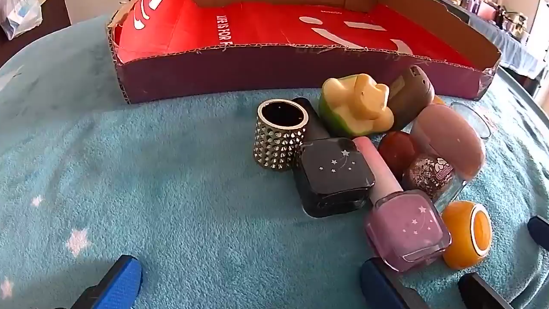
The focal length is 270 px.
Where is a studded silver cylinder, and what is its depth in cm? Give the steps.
Position in the image: (279, 147)
Edge pixels: (271, 168), (286, 99)
Apparent span = √((286 - 271)² + (168 - 99)²) = 71 px
Physical span ≈ 3.7 cm
Distance = focal length × physical span / apparent span = 270 × 3.7 / 71 = 14.1 cm
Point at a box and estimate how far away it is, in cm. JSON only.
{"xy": [243, 6], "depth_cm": 32.1}
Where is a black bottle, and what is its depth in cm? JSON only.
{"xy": [333, 178], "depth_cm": 11.6}
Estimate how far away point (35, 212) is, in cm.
12.0
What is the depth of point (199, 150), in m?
0.150
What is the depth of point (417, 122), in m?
0.131
